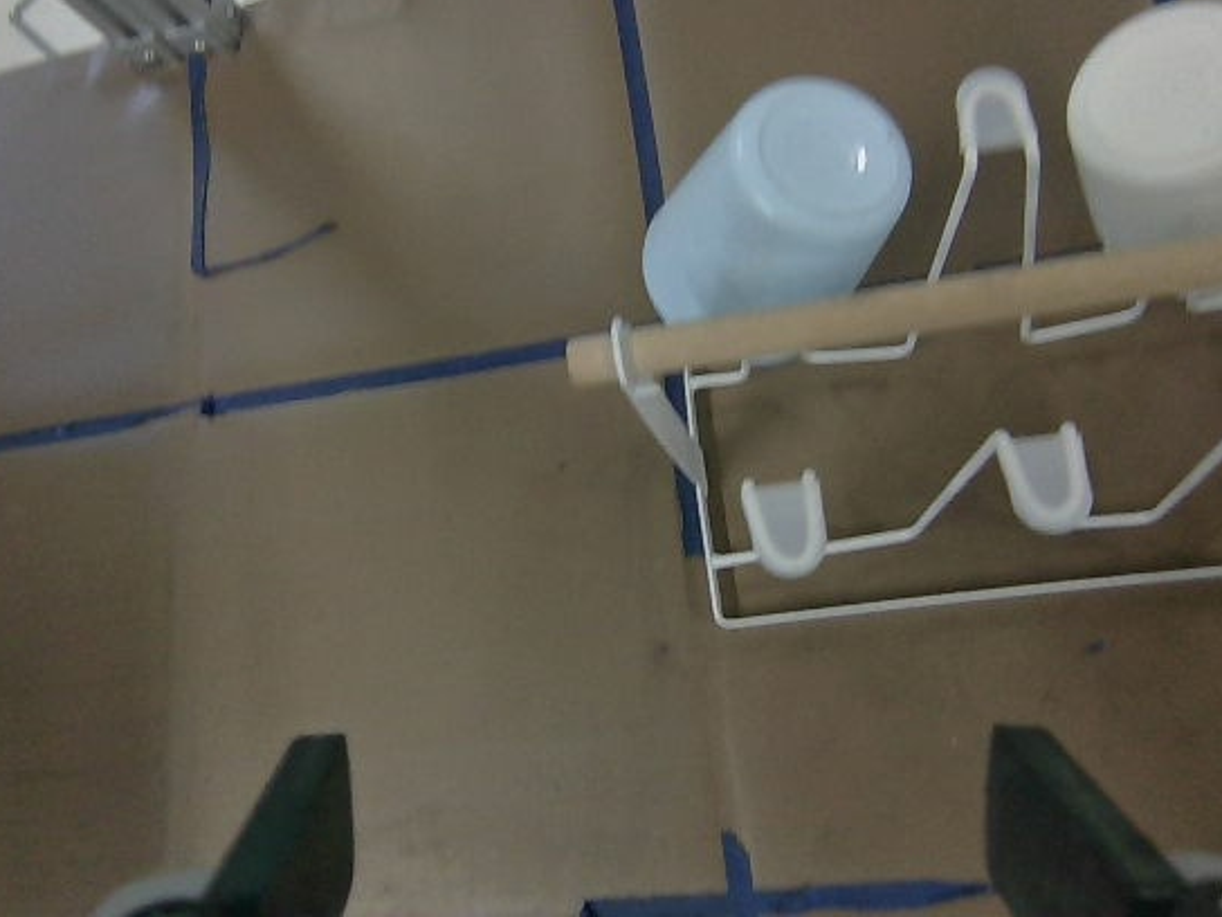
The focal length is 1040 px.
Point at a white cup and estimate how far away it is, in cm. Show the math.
Pixel: (785, 214)
Endpoints: (701, 155), (859, 282)
Span in pixels = √((859 - 701)² + (282 - 155)²) = 203 px
Real span ≈ 6.3 cm
Depth = focal length · real span / span in pixels = 1040 · 6.3 / 203 = 32.3 cm
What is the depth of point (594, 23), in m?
0.53
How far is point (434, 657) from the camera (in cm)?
45.6
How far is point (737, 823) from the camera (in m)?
0.41
